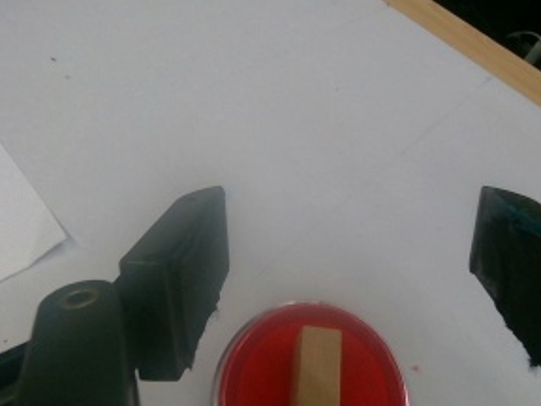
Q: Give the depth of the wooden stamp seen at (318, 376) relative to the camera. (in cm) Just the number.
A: 14.1
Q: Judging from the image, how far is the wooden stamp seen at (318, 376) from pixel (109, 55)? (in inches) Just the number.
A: 9.5
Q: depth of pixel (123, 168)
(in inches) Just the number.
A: 9.0
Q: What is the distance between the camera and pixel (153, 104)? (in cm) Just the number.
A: 25.8
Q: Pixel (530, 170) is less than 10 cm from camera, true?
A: No.
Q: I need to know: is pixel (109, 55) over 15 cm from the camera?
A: Yes.
